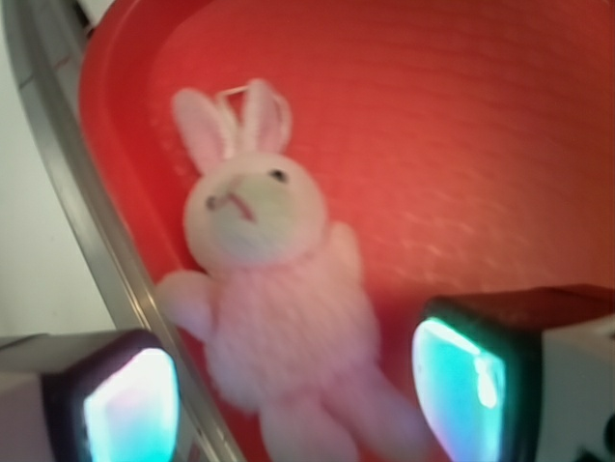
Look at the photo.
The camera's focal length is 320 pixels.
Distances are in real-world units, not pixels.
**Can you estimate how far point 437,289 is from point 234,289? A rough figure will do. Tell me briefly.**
Around 6 centimetres, point to point.

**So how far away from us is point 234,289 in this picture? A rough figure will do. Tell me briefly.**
The depth is 7 centimetres.

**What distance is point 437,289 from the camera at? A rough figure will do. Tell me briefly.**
Close to 10 centimetres.

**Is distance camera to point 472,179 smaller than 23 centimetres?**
yes

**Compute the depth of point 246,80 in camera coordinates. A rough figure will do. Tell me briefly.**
About 11 centimetres from the camera.

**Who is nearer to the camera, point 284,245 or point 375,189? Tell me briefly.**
Point 284,245 is the nearer one.

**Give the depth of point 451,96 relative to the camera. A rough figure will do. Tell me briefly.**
Somewhere near 10 centimetres.

